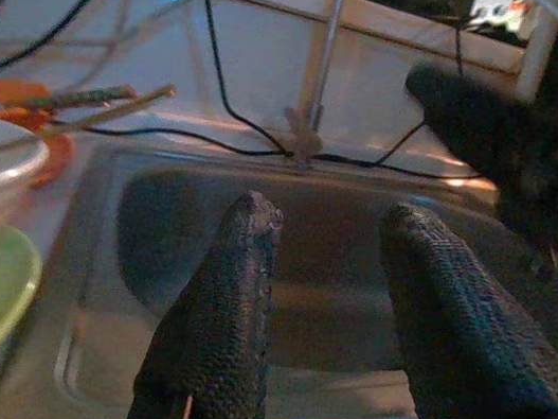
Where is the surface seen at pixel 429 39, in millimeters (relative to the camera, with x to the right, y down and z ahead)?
(223, -251, 609)

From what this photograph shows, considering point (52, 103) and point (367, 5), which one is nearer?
point (52, 103)

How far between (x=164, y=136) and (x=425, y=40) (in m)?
0.401

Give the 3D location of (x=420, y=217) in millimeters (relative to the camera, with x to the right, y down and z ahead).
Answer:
(30, 2, 87)

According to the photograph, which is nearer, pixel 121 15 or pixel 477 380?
pixel 477 380

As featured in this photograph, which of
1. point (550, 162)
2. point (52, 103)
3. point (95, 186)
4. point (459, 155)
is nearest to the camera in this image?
point (550, 162)

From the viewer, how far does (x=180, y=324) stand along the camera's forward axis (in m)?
0.065

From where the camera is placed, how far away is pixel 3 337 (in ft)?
0.578

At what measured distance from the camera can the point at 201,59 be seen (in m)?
0.545

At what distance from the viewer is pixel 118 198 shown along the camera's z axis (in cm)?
38.3

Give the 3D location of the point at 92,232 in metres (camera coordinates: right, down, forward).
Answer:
(-0.129, 0.016, 0.296)

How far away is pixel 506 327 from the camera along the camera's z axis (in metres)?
0.060

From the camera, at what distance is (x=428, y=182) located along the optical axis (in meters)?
0.654

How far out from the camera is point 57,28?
0.422m

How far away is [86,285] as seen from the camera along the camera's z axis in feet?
0.765

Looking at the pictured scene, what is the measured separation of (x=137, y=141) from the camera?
1.753ft

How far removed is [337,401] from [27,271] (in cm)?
15.8

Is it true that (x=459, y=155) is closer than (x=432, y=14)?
Yes

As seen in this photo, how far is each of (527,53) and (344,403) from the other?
60.9 cm

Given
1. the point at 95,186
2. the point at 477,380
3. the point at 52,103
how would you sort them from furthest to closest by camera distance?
the point at 95,186 > the point at 52,103 > the point at 477,380

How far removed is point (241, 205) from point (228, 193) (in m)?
0.439

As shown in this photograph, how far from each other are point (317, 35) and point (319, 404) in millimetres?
502

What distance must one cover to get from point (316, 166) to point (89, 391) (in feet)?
1.601
